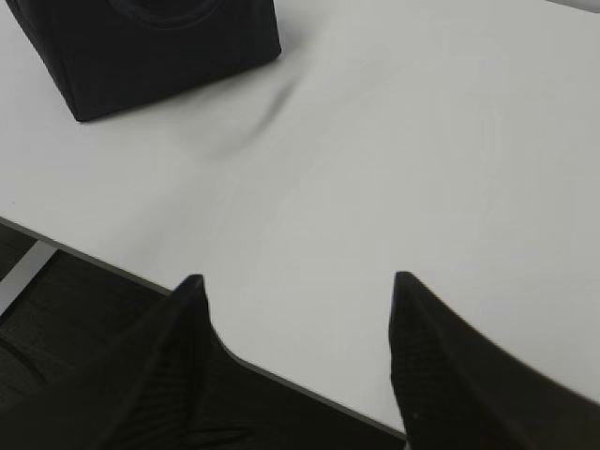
Q: Tell me how far into the scene the point at [517, 168] sits, measured from the camera.
A: 44.8 cm
Q: Who is nearer to the camera, the point at [206, 106] or the point at [397, 427]?
A: the point at [397, 427]
Q: What's the distance to the point at [272, 128] from the camera position?
A: 46.0 cm
Q: How far is the point at [11, 33] from me, looking through this camera?
A: 51.2 cm
Q: What distance separates the point at [397, 427] from the point at [87, 298]?
A: 99.1 cm
Q: Depth reading at the point at [535, 246]?
A: 39.9 cm
Q: Camera-to-point at [87, 298] range?
A: 111.3 cm
